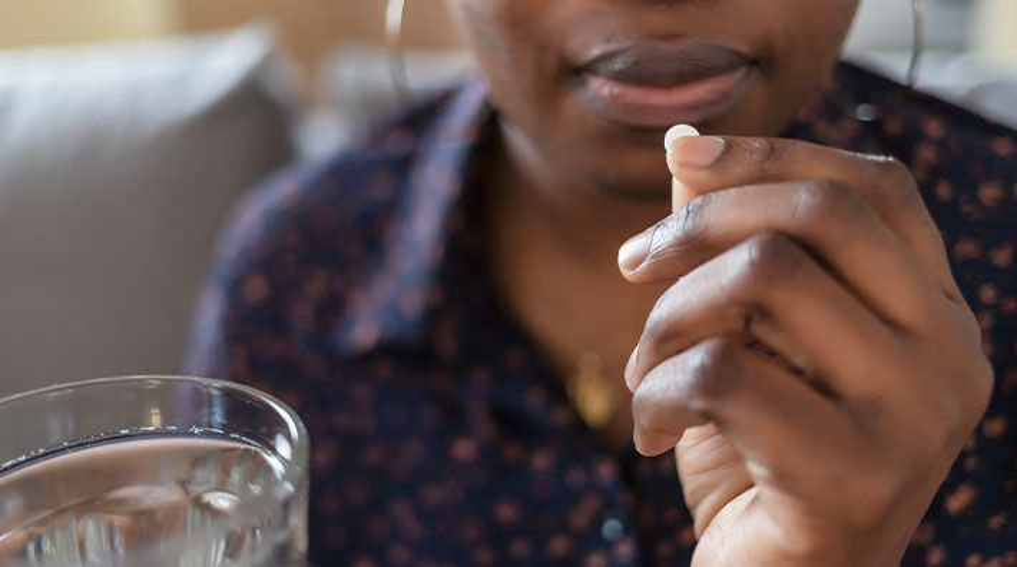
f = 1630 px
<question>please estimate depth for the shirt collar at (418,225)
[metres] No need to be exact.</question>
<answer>approximately 0.48 m</answer>
